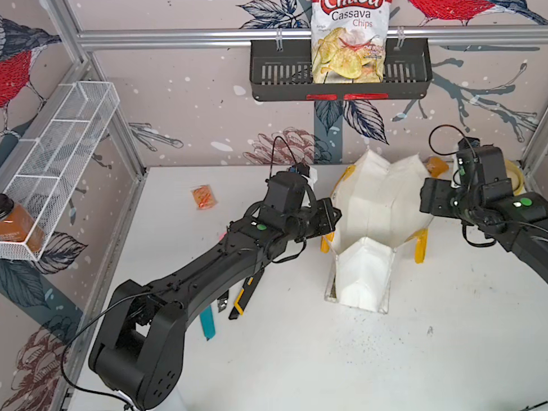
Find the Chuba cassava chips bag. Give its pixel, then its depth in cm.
(349, 2), 86.6 cm
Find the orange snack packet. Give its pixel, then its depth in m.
(204, 197), 1.134 m
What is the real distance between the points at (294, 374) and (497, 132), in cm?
89.6
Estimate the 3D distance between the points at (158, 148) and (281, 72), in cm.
49.6
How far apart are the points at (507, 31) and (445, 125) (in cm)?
48.3
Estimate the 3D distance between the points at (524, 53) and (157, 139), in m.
1.02
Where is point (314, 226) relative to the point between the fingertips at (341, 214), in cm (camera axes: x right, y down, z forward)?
-5.8, 1.8, -10.6
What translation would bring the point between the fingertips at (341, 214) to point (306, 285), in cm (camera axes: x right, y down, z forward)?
-7.4, 17.4, 10.9
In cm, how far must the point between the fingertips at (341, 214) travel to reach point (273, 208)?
22.6
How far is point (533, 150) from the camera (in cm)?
120.5
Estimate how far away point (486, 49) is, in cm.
101.9
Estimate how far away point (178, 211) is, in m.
1.14
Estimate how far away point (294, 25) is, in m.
0.97
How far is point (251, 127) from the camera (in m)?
1.18
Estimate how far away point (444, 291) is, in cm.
96.6
